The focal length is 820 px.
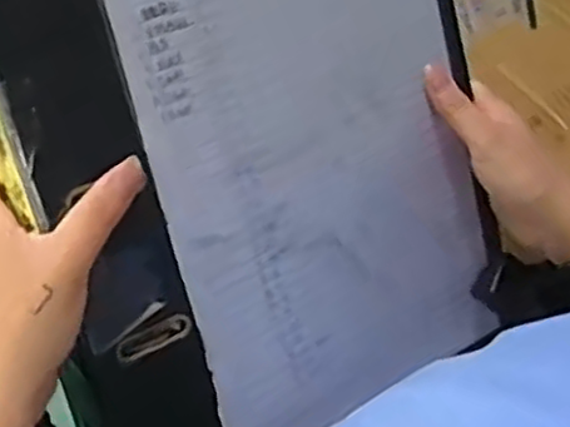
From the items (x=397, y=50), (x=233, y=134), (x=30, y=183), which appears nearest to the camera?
(x=30, y=183)

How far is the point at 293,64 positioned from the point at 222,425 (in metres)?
0.197

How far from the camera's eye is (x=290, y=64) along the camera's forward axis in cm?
43.9

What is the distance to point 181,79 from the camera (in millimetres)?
403

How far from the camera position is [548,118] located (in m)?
0.728

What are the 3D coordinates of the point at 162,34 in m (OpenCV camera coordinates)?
(-0.061, -0.089, 0.397)

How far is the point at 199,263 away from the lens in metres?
0.422

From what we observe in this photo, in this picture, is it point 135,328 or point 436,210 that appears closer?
point 135,328

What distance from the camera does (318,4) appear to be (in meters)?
0.448

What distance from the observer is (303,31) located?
1.452 ft

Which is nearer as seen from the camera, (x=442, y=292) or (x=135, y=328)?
(x=135, y=328)

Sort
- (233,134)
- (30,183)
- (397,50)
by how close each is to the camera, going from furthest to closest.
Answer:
(397,50), (233,134), (30,183)

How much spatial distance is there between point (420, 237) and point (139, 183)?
0.656ft

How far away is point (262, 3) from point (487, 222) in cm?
22.2

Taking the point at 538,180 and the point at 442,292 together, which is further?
the point at 442,292

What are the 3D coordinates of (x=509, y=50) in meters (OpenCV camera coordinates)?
(0.195, -0.144, 0.723)

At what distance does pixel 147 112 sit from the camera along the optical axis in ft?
1.298

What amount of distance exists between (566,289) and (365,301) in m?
0.121

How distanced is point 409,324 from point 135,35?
244 mm

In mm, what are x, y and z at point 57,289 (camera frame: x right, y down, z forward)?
(-103, 34, 365)

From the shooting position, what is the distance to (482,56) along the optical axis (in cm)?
73.8

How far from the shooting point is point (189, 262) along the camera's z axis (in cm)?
41.9

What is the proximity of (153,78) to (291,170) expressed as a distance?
0.098 m
